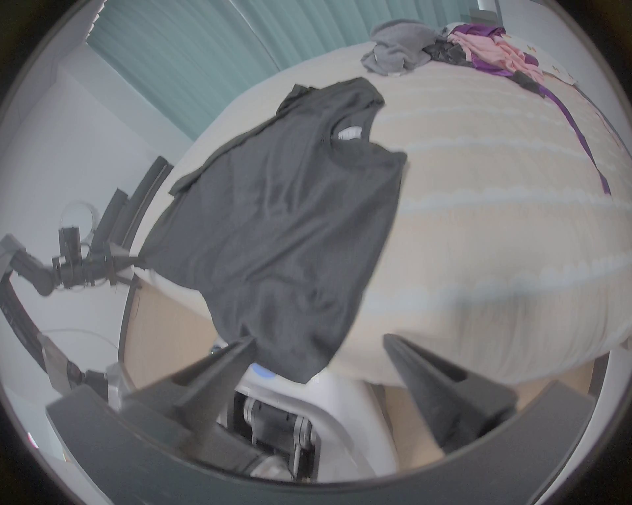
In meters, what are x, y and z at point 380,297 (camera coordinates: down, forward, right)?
(0.032, 0.117, 0.047)

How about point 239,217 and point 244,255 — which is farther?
point 239,217

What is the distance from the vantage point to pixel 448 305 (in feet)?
0.31

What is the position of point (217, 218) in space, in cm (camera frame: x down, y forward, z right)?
(-5.6, 25.1, -15.8)

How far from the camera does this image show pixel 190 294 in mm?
224

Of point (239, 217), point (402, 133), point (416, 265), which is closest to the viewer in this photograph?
point (416, 265)

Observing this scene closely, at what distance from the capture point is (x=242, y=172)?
0.897 ft

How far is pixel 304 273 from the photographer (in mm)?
148

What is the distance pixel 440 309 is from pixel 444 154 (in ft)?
0.49

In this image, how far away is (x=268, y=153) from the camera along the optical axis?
0.26 meters

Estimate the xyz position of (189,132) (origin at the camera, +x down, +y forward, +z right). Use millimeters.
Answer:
(-1622, 1653, -1692)

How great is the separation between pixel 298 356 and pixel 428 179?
19.3 centimetres

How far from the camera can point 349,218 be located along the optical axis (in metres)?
0.15

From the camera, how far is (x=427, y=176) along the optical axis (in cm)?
13.2

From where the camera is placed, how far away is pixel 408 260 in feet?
0.38

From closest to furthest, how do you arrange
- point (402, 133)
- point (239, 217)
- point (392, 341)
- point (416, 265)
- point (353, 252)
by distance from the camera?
point (392, 341) → point (416, 265) → point (353, 252) → point (402, 133) → point (239, 217)

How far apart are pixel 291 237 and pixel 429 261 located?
123mm

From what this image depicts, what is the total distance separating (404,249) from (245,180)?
25.6 centimetres

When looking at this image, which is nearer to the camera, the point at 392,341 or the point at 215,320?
the point at 392,341

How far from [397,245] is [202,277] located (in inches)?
9.62

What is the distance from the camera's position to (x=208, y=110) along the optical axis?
1.41 metres

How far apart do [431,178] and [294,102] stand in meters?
0.31

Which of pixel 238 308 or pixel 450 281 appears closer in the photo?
pixel 450 281
